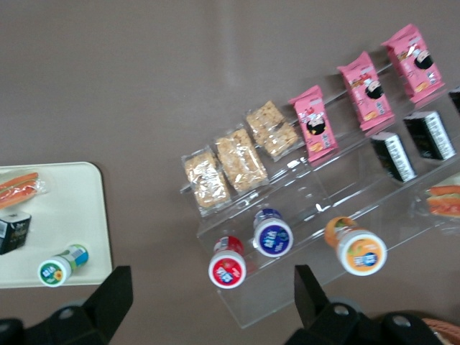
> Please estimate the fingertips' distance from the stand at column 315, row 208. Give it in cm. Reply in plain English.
The separation between the fingertips and the stand at column 315, row 208 measures 43.9 cm.
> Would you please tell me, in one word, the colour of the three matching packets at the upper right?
Pink
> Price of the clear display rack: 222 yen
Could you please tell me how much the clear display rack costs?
222 yen
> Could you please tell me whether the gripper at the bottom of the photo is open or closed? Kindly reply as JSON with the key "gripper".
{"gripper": "open"}
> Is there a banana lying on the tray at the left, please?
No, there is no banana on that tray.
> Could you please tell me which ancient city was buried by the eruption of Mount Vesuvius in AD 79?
Pompeii was buried by the eruption of Mount Vesuvius in AD 79.
